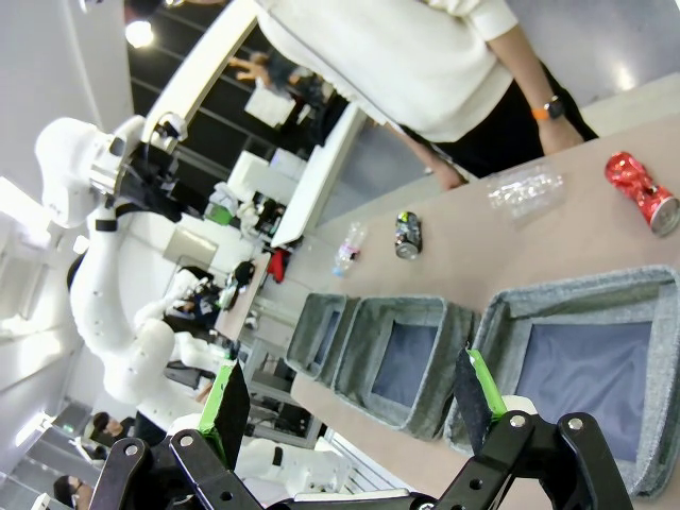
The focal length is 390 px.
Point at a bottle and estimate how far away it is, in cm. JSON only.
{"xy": [351, 249], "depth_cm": 115.4}
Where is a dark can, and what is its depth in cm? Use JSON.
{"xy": [409, 239], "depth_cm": 85.4}
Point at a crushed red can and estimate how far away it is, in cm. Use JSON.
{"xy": [657, 204], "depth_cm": 32.6}
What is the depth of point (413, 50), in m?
0.626
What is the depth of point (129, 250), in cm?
565.0
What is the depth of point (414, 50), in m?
0.626
